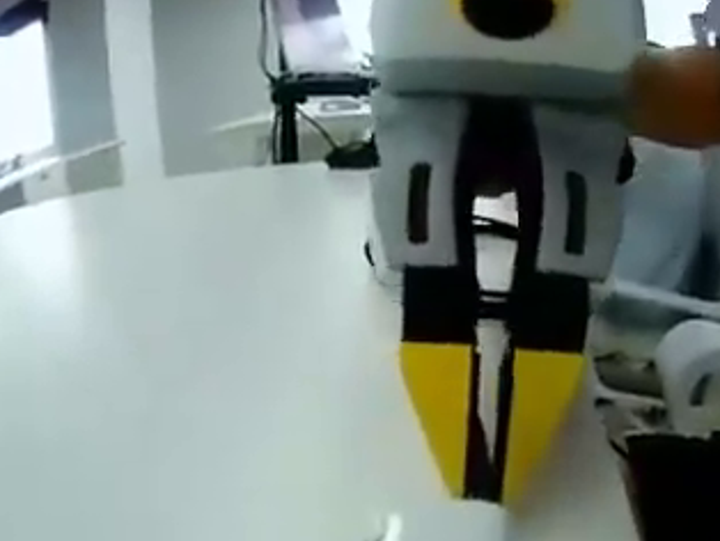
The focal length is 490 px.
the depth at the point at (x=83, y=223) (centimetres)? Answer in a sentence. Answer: Looking through the camera, the point at (x=83, y=223) is about 60.8 cm away.
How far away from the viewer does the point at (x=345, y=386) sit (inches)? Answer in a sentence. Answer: The distance between the lens and the point at (x=345, y=386) is 8.3 in.
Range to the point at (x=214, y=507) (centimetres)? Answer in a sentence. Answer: Seen from the camera, the point at (x=214, y=507) lies at a depth of 14.8 cm.
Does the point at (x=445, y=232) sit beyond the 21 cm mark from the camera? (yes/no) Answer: no
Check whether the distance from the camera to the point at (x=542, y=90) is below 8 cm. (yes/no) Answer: no
